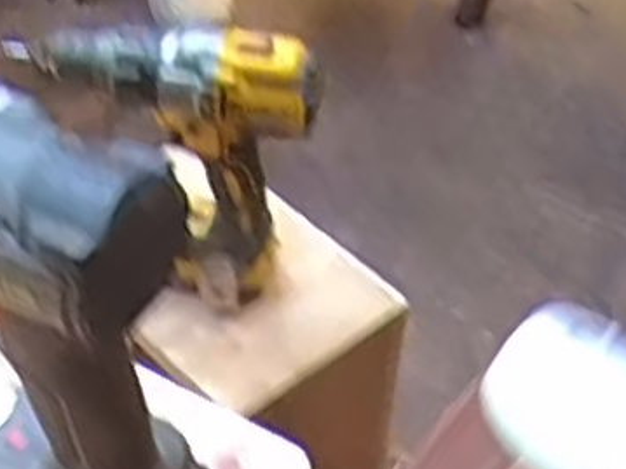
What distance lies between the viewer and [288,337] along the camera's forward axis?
0.97 m

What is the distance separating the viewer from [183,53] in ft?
2.78

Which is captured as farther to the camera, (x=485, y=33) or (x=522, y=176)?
(x=485, y=33)

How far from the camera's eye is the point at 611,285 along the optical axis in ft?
5.01

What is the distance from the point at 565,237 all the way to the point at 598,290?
8.2 cm

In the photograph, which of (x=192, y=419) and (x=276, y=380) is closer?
(x=192, y=419)

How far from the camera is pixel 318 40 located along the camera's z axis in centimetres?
196.8

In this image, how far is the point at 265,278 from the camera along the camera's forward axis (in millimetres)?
992

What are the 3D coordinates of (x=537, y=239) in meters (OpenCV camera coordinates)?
(0.302, 0.007, 1.529)

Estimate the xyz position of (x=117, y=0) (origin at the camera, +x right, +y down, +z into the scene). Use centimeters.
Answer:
(-33.2, -39.8, 197.0)

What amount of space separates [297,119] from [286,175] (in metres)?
0.76

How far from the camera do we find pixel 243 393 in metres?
0.92

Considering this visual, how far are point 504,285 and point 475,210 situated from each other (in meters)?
0.23

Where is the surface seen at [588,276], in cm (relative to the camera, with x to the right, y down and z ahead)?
(36.8, 5.6, 151.7)

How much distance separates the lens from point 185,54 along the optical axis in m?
0.84

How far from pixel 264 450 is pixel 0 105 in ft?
0.81

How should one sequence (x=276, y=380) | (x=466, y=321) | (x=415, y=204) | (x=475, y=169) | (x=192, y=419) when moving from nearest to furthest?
(x=192, y=419) < (x=276, y=380) < (x=466, y=321) < (x=415, y=204) < (x=475, y=169)

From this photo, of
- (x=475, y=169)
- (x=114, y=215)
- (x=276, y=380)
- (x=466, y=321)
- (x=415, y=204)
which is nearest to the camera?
(x=114, y=215)

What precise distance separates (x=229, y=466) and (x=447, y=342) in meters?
0.84

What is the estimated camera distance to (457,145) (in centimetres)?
176.9

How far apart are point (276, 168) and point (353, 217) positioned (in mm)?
132

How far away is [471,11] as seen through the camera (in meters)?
1.88

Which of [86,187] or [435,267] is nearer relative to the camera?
[86,187]
